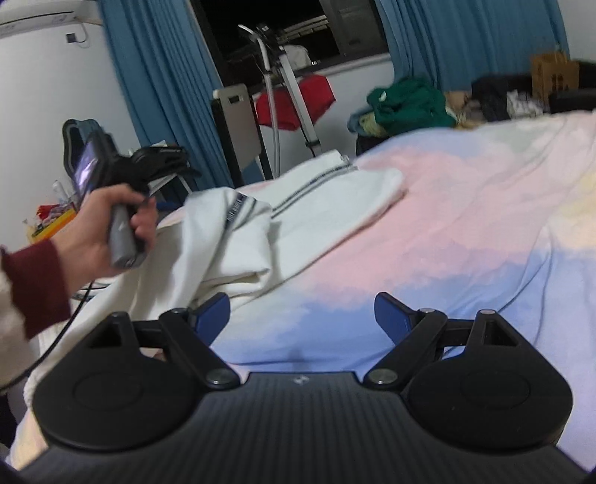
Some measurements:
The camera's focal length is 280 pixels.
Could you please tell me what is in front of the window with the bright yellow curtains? The curtains by the window are actually blue, not yellow.
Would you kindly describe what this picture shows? A black two-armed gripper is in front of a bed with a pastel sheet and a white cloth on it, while a hand on the left holds a dark handheld device, and curtains and piles of clothes are in the background.
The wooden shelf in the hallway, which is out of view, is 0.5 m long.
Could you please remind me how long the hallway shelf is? The hallway shelf is 0.5 m long.
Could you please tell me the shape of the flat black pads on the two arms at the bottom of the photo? Round, like discs
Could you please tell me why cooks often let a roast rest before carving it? Resting lets the juices settle back through the meat, so less is lost when it is carved.
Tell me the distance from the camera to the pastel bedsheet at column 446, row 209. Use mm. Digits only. 304
